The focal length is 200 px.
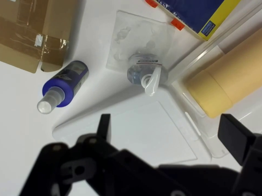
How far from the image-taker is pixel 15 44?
37.5cm

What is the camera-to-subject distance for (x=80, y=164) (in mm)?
112

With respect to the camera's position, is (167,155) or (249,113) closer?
(167,155)

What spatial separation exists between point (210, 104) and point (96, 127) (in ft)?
0.795

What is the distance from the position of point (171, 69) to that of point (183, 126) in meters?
0.137

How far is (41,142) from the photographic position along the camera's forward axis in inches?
20.72

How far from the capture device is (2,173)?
57.1 centimetres

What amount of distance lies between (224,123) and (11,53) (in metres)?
0.396

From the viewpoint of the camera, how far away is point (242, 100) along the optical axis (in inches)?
18.11

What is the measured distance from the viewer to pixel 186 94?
0.476m

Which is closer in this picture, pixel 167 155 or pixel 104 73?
pixel 167 155

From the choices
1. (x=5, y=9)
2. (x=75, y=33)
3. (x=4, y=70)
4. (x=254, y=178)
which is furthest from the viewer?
(x=4, y=70)

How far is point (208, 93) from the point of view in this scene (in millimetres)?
393

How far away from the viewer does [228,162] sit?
54.8 centimetres

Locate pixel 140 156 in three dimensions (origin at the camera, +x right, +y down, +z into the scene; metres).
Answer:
(0.021, 0.128, 0.432)

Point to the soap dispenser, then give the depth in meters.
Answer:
[144, 70], 0.321 meters

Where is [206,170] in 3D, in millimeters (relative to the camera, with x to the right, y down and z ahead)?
(35, 34, 94)

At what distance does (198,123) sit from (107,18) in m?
0.318
